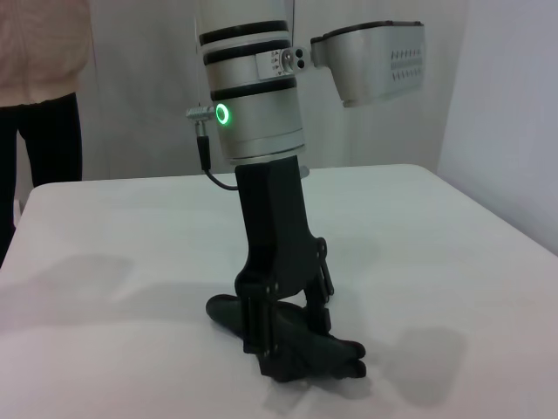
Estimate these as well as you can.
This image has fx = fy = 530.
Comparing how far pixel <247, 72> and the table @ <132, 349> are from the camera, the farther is the table @ <132, 349>.
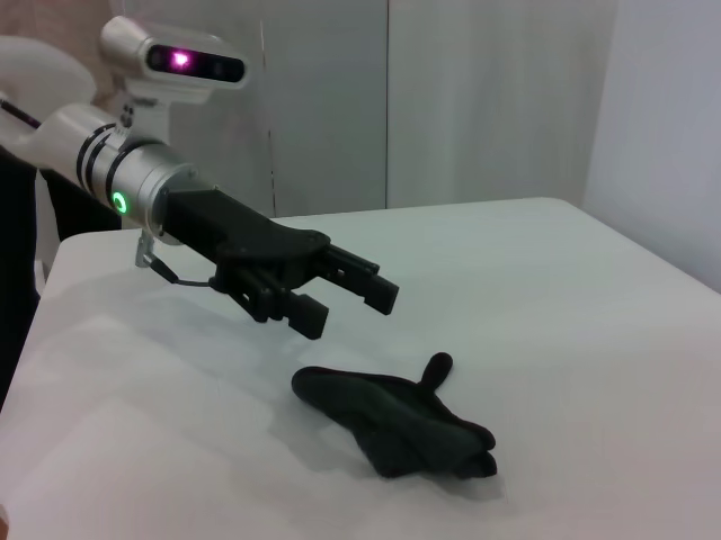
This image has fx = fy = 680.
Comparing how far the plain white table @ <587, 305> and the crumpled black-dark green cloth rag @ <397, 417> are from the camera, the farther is the plain white table.
